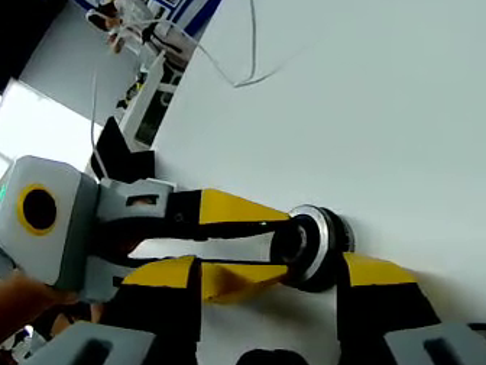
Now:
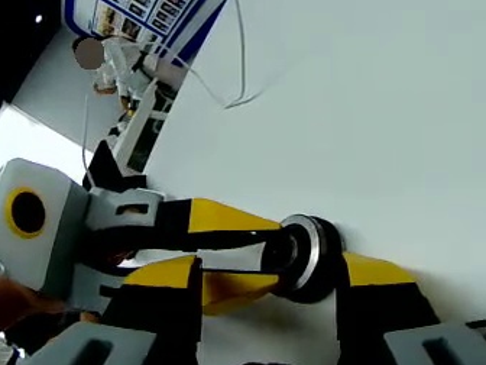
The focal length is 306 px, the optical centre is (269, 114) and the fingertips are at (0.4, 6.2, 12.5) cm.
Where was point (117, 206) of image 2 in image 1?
[127, 197]
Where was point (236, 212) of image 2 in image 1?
[245, 202]
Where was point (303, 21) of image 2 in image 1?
[316, 1]
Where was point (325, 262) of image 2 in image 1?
[333, 254]
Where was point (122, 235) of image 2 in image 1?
[133, 225]
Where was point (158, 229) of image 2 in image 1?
[168, 220]
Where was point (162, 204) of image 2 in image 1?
[172, 195]
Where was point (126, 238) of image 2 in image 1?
[137, 228]
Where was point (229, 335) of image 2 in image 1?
[237, 322]
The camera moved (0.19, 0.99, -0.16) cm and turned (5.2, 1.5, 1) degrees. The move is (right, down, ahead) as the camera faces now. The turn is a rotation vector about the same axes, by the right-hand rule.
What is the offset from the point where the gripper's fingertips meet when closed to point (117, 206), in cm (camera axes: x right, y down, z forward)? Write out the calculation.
In image 1: (127, 197)
Lens distortion: too large to triangulate
Depth by eye ≈ 16.1 cm
Right of the camera ≈ -9.0 cm
Down from the camera ≈ 5.5 cm
Offset = (right, down, depth) - fingertips = (-9.0, 5.5, 16.1) - (0.4, 6.2, 12.5) = (-9.4, -0.7, 3.6) cm
Would the fingertips close on that exact spot? no
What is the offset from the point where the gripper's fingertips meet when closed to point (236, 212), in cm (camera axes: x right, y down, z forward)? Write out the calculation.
In image 1: (245, 202)
Lens distortion: small
With the camera's turn undone = (245, 202) rotated by (-5.2, -1.5, -1) degrees = (238, 234)
Shift in y = 234 - 212 = 22 px
Pixels from centre = 234 - 114 = 120 px
Depth = (focal length · move down - pixels from centre · move ahead) / shift = (306 · 0.99 - 120 · (-0.16)) / 22 = (302.94 - (-19.2)) / 22 = 322.14 / 22 = 14.6 cm
Right of the camera ≈ -1.6 cm
Down from the camera ≈ 4.9 cm
Offset = (right, down, depth) - fingertips = (-1.6, 4.9, 14.6) - (0.4, 6.2, 12.5) = (-2.0, -1.3, 2.1) cm
Would the fingertips close on that exact spot? no
